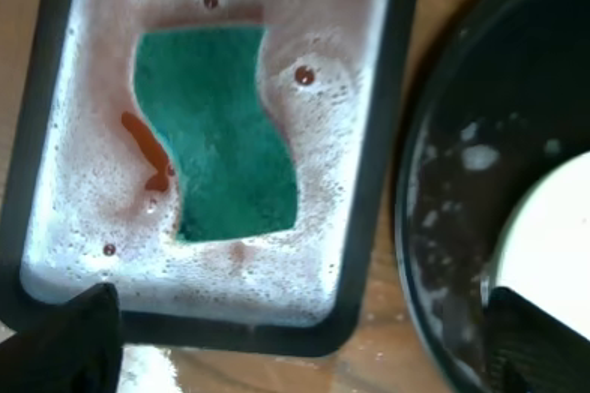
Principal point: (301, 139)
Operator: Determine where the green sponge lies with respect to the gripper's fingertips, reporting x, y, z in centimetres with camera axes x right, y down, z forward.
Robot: (-4.5, -3.9, 16.6)
